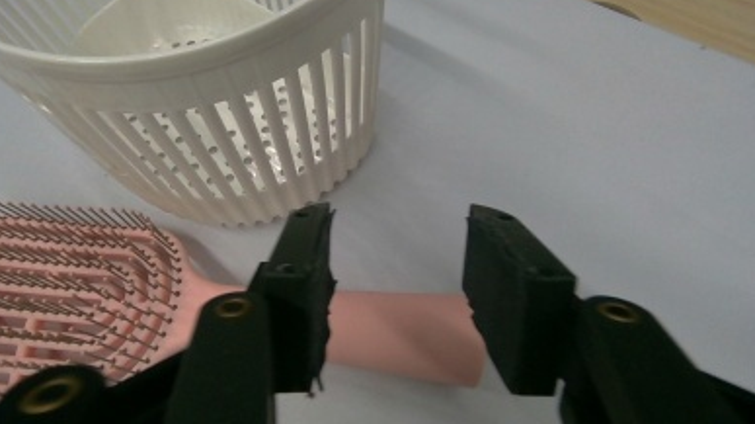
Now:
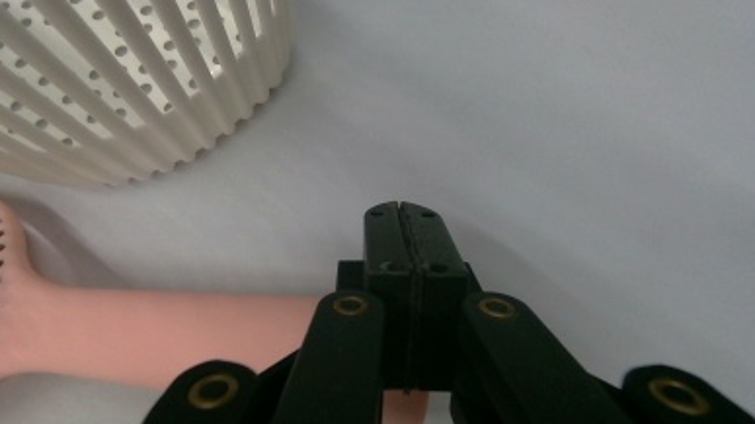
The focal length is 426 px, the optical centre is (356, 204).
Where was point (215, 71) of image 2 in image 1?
[334, 145]
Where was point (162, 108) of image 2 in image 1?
[298, 170]
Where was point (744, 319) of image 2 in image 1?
[731, 338]
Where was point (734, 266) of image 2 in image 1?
[720, 297]
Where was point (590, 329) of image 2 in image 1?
hidden
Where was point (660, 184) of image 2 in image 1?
[656, 233]
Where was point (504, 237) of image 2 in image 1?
hidden
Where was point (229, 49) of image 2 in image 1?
[344, 132]
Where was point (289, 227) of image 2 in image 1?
[372, 259]
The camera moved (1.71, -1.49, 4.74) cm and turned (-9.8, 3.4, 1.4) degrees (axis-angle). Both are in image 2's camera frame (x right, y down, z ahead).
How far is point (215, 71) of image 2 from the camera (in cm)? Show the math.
Same point in image 1: (334, 145)
Lens distortion: small
With the camera's turn undone = (334, 145) rotated by (9.8, -3.4, -1.4) degrees = (305, 69)
Disparity in x = 305 - 215 = 90 px
Pixels from centre = 305 - 356 = -51 px
Depth = (focal length * move right - pixels from centre * move ahead) / disparity = (426 * 1.71 - (-51) * 4.74) / 90 = (728.46 - (-241.74)) / 90 = 970.2 / 90 = 10.8 cm
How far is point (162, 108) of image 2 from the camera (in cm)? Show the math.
Same point in image 1: (298, 170)
Lens distortion: small
With the camera's turn undone = (298, 170) rotated by (9.8, -3.4, -1.4) degrees = (268, 96)
Disparity in x = 268 - 162 = 106 px
Pixels from centre = 268 - 356 = -88 px
Depth = (focal length * move right - pixels from centre * move ahead) / disparity = (426 * 1.71 - (-88) * 4.74) / 106 = (728.46 - (-417.12)) / 106 = 1145.58 / 106 = 10.8 cm
